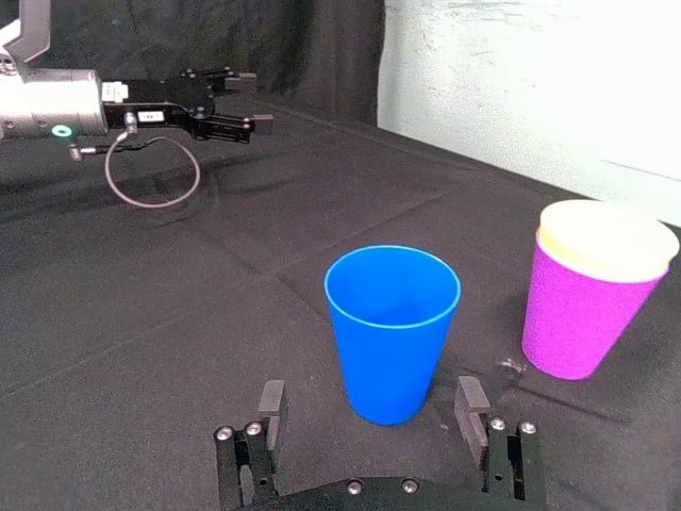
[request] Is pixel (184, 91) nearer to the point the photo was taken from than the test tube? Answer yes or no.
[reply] I can't find the test tube in this picture.
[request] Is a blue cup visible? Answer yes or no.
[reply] Yes.
